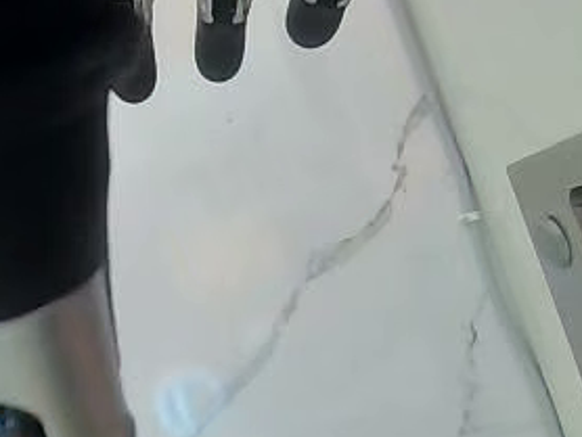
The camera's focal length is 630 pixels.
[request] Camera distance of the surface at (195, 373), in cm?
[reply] 47.7 centimeters
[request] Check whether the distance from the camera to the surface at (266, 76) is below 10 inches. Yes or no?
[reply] No
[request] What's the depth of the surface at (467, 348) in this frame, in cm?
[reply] 48.2 centimeters
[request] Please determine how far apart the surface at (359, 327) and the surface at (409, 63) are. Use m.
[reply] 0.195 meters
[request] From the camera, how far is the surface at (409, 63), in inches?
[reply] 19.5 inches
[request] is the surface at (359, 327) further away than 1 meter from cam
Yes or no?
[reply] No
